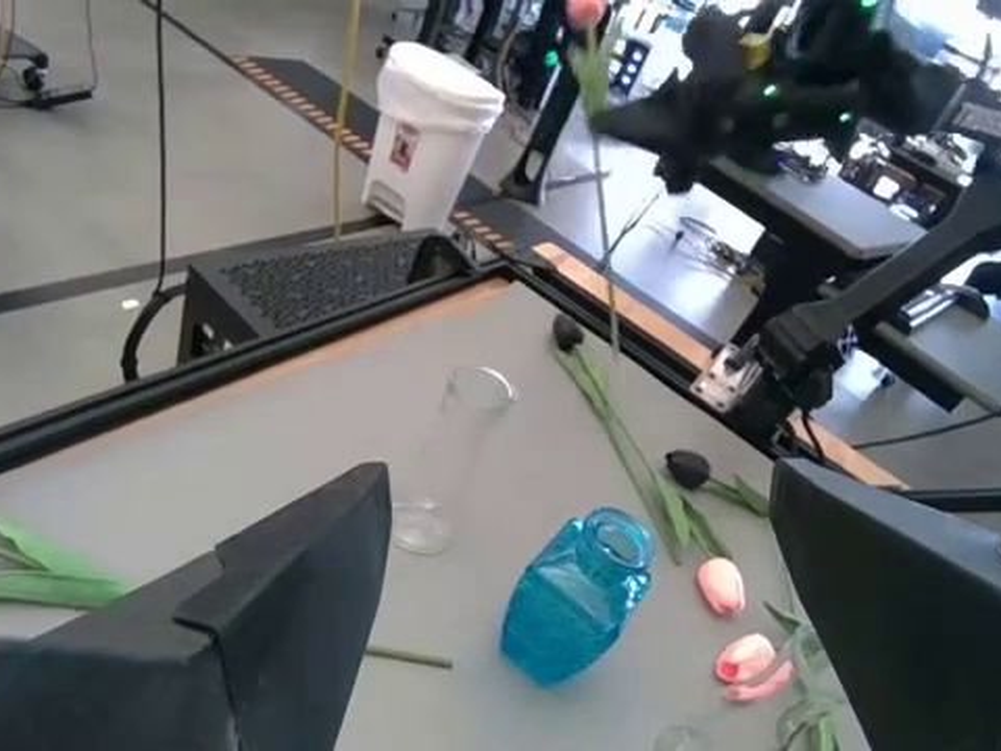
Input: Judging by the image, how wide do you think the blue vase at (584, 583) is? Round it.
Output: It measures about 6 centimeters.
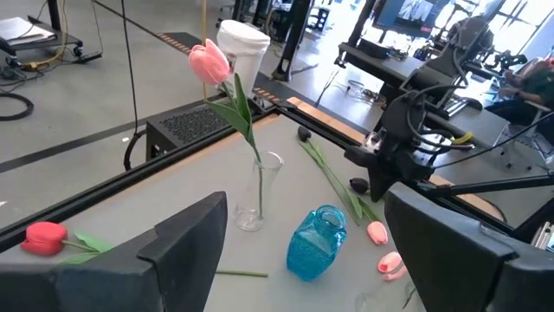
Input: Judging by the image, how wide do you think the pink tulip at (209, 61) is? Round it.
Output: It measures about 3 centimeters.
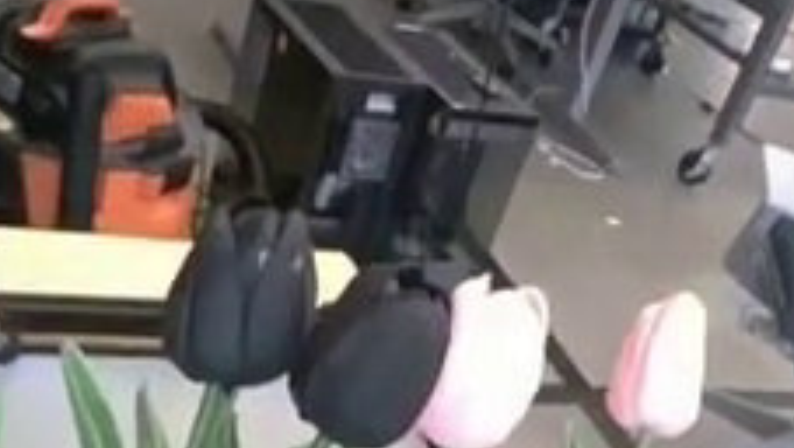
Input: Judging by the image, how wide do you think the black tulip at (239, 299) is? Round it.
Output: It measures about 3 centimeters.
